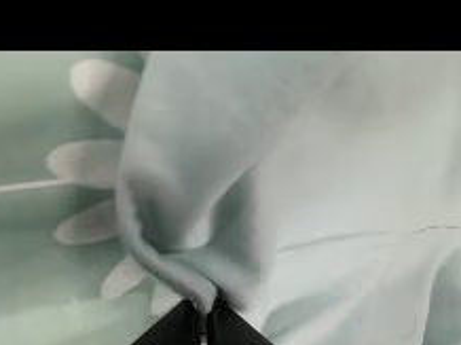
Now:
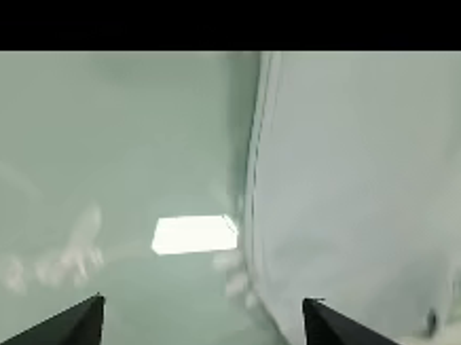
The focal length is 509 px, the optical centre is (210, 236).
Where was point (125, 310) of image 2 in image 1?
out of view
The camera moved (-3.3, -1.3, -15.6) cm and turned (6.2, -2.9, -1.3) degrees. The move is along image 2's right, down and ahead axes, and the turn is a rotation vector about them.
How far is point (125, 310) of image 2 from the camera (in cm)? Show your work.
Match in image 1: out of view, so can't triangulate
Depth ≈ 27.6 cm
